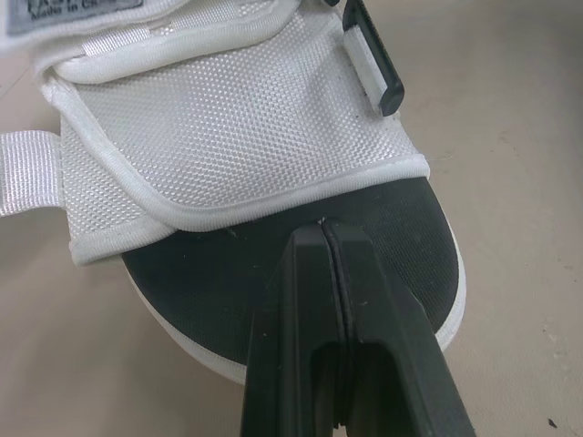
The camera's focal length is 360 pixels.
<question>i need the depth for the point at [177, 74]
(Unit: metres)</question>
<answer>Approx. 0.110 metres.</answer>
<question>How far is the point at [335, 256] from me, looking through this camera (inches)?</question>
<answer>Approx. 2.8 inches.</answer>
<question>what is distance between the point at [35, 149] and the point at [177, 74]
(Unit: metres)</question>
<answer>Approx. 0.048 metres.</answer>
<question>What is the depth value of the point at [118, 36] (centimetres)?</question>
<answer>Approx. 10.5 centimetres.</answer>
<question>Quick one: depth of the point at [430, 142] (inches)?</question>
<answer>Approx. 5.7 inches.</answer>
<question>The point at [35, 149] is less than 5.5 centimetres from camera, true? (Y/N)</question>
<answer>N.</answer>
